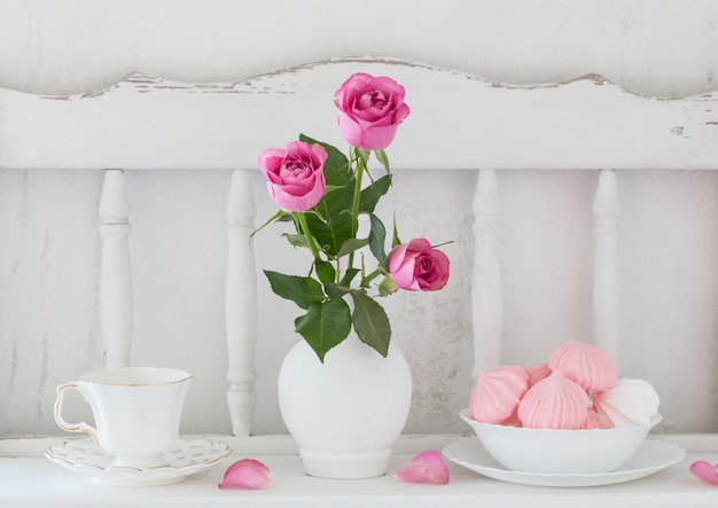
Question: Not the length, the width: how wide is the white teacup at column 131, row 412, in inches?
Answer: 3.8 in

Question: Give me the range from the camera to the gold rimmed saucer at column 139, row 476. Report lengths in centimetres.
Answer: 112.7 cm

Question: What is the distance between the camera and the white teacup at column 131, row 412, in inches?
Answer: 44.3 in

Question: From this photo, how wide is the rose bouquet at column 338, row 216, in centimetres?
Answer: 13.9 cm

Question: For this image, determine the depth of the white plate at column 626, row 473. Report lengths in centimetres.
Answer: 113.4 cm

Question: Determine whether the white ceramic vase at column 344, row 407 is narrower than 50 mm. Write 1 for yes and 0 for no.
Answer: 0

